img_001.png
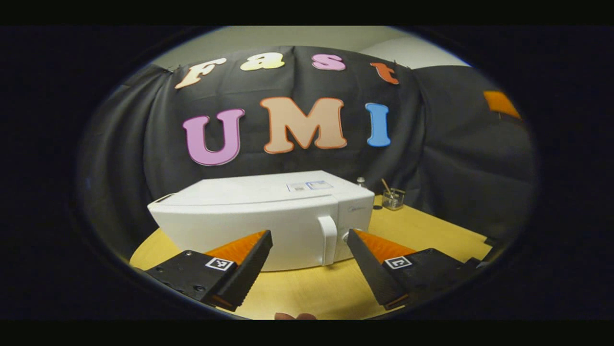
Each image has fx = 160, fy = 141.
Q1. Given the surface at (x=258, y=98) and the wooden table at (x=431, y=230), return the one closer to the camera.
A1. The wooden table at (x=431, y=230).

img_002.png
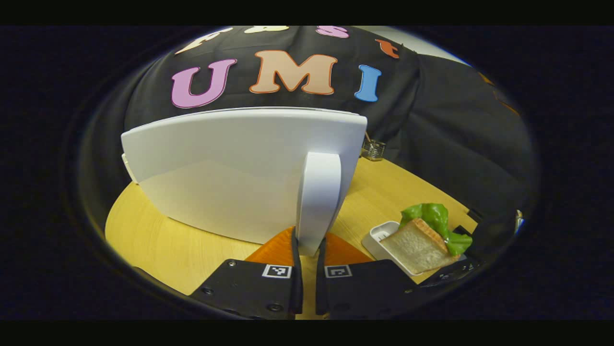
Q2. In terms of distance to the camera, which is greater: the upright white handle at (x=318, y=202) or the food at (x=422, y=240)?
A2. The food.

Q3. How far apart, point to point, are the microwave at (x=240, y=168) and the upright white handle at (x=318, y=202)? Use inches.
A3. Roughly 3.0 inches.

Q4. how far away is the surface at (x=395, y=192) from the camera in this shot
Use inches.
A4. Roughly 15.8 inches.

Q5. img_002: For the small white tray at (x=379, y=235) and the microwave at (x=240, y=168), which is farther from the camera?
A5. The small white tray.

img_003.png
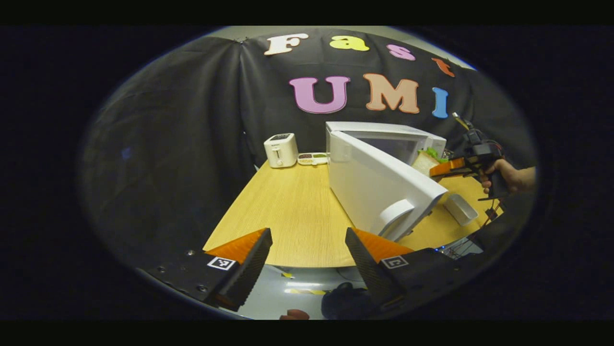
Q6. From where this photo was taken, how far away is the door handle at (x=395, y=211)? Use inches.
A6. Roughly 5.6 inches.

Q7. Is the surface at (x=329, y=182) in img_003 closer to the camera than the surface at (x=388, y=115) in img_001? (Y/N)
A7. Y.

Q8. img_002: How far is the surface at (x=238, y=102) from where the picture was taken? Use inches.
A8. Roughly 19.2 inches.

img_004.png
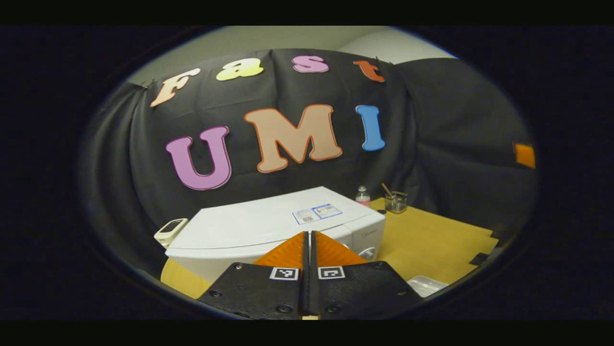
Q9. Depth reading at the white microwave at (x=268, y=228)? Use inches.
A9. Roughly 9.6 inches.

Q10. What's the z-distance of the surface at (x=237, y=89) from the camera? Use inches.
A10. Roughly 18.0 inches.

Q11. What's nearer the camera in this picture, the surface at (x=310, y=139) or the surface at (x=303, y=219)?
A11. The surface at (x=303, y=219).

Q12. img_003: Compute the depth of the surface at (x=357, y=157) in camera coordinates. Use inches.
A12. Roughly 10.6 inches.

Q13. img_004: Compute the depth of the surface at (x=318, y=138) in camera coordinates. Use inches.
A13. Roughly 23.0 inches.

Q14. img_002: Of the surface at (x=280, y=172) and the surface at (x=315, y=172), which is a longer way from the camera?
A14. The surface at (x=280, y=172).

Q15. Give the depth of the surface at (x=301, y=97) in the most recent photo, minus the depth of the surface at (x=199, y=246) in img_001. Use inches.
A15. 12.7 inches.

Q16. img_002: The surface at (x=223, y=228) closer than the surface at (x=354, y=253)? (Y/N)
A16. N.

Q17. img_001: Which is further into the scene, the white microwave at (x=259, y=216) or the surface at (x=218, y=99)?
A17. The surface at (x=218, y=99).

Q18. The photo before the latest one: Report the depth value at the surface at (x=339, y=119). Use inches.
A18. Roughly 29.8 inches.

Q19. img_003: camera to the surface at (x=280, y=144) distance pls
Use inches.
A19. Roughly 24.7 inches.

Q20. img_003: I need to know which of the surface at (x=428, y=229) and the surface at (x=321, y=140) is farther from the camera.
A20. The surface at (x=321, y=140).

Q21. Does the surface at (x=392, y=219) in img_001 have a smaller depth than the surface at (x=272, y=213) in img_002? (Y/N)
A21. N.

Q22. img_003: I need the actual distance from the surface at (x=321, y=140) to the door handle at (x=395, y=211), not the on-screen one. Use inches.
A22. Roughly 29.9 inches.

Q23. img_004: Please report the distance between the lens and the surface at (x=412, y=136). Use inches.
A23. Roughly 26.2 inches.

